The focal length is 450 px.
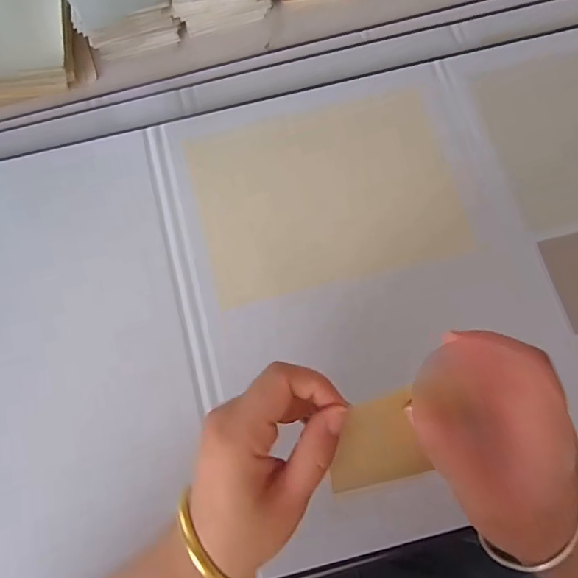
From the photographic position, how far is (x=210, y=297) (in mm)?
385

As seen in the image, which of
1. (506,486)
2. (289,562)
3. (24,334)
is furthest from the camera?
(24,334)

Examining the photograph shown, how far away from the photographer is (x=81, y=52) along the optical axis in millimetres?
407

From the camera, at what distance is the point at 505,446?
0.818 feet

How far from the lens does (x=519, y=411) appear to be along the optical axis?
245 millimetres

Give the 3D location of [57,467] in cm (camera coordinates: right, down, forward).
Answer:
(-25.4, 19.1, 49.2)

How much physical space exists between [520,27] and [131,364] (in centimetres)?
59.5

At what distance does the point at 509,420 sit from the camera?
24.7 cm

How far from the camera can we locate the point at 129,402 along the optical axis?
1.925 feet

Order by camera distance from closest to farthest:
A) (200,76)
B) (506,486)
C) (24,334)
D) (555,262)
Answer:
(506,486) < (200,76) < (24,334) < (555,262)

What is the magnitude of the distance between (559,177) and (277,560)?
51.3cm

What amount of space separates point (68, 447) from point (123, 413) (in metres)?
0.079

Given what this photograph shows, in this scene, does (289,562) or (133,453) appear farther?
(133,453)

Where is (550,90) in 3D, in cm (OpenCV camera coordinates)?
(30.3, -23.4, 52.7)

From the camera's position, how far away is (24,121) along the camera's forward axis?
405 mm

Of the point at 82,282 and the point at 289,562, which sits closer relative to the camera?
the point at 289,562

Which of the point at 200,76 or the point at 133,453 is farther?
the point at 133,453

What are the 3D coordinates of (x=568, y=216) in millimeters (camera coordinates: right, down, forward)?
(334, -91, 566)

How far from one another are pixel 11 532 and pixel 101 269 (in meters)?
0.294

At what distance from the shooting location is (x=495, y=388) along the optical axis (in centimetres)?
24.7

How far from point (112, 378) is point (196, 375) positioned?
0.847 feet

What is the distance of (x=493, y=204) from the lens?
401 millimetres

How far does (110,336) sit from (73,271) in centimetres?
9.9
